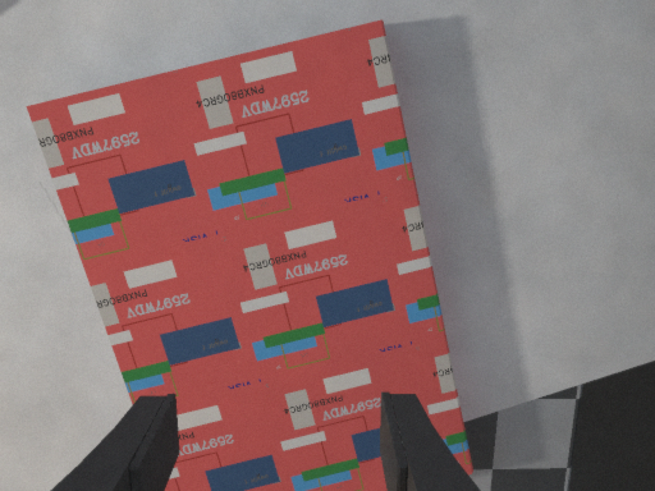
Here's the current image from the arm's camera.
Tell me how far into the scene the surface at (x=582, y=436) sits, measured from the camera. 627 mm
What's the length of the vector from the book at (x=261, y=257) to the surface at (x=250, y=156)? 41 mm
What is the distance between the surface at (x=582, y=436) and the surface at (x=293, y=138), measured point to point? 562 mm
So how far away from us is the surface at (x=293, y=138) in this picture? 222 mm
